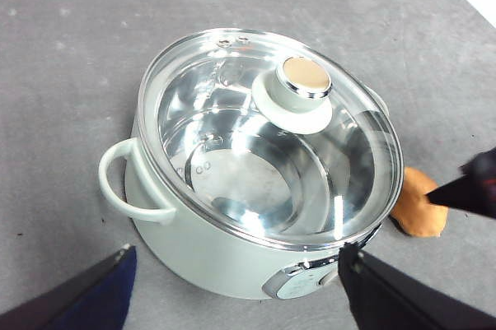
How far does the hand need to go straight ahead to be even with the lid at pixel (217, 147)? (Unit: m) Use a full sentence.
In the gripper's forward direction, the gap from the tips to the lid measures 0.309 meters.

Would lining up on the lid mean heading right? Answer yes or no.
No

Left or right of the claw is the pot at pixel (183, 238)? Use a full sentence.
In this image, the pot sits on the gripper's left.

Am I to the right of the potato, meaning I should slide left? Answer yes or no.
No

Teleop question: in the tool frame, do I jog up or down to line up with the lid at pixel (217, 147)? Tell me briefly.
It's down.

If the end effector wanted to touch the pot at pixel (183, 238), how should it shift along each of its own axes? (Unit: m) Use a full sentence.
Move the gripper 0.043 meters to the left, 0.073 meters down and 0.143 meters forward.

